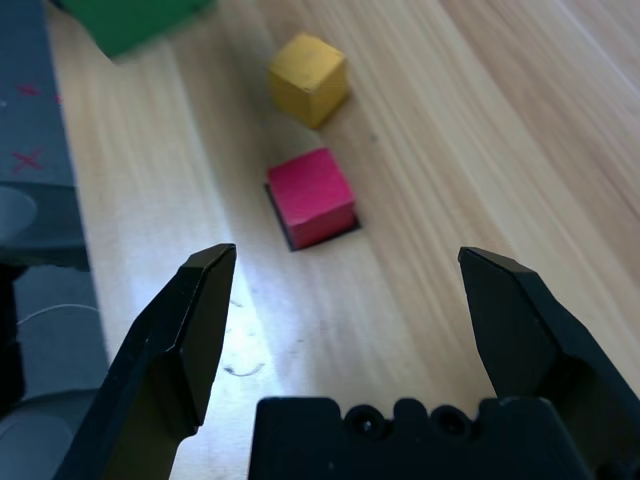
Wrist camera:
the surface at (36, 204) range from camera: 0.363 m
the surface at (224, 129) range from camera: 0.291 m
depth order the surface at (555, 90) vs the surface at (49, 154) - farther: the surface at (49, 154)
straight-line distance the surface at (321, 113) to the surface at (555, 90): 0.172 m
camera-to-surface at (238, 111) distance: 0.297 m
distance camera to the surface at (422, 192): 0.264 m
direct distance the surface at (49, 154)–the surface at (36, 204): 0.897 m
